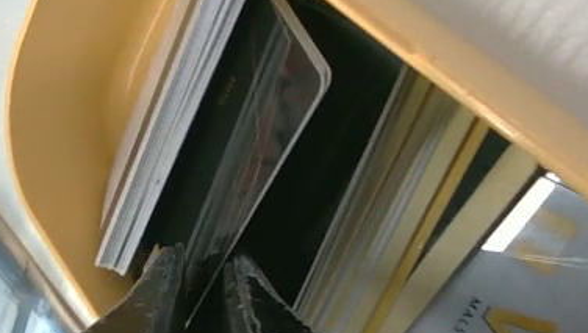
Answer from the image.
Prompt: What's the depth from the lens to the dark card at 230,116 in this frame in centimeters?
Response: roughly 14.5 centimeters

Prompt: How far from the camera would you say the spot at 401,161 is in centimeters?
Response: roughly 14.3 centimeters

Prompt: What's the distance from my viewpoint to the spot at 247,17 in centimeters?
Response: roughly 14.4 centimeters

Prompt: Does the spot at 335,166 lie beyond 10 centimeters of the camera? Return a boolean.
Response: true

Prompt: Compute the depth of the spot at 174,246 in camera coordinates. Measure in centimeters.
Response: roughly 14.4 centimeters

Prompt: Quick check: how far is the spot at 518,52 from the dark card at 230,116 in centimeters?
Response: roughly 6.1 centimeters

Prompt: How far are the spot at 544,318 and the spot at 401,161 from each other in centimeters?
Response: roughly 4.0 centimeters

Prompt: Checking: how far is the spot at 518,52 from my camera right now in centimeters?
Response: roughly 14.6 centimeters

